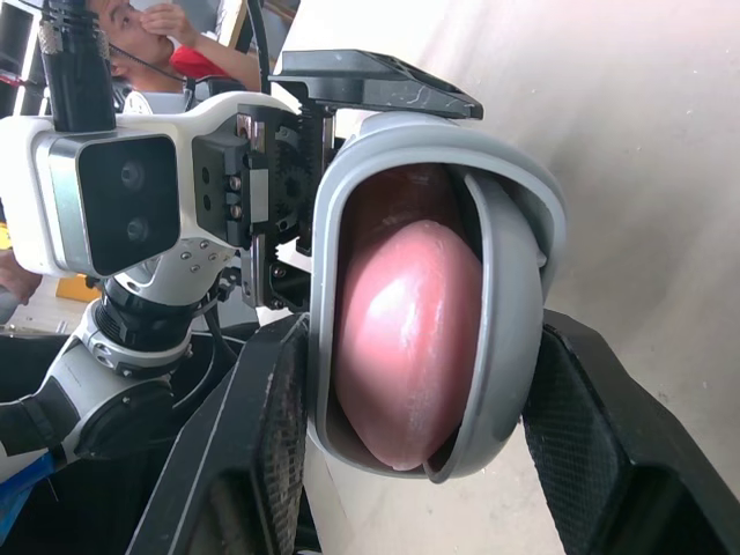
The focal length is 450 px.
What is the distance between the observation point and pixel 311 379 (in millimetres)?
77

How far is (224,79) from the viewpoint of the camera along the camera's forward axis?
0.212 m

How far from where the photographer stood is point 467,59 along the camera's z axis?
234 millimetres

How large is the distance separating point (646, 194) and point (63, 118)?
0.172m

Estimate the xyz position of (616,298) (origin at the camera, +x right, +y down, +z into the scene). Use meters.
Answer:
(0.072, 0.006, 0.132)

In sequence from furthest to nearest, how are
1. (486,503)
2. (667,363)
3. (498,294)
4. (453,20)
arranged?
1. (453,20)
2. (486,503)
3. (667,363)
4. (498,294)

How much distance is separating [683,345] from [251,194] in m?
0.136

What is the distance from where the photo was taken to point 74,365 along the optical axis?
0.911ft

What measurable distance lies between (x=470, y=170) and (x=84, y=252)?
117 mm

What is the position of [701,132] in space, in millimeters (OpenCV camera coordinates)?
(91, -40, 123)

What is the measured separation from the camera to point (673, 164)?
0.417ft

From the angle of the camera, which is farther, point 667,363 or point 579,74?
point 579,74

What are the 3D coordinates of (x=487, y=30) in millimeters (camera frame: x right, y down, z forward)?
(58, -125, 226)

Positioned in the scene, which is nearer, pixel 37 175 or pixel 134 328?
pixel 37 175

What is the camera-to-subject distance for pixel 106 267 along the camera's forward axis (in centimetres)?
14.0

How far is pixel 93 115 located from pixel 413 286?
122 millimetres

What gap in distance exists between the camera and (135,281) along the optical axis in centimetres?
25.1

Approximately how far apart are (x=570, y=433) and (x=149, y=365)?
27.9cm

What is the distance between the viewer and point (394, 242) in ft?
0.241

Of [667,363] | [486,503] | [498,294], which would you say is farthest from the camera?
[486,503]

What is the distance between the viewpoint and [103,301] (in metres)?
0.268

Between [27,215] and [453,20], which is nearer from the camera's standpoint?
[27,215]

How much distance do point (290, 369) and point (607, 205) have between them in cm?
11.8
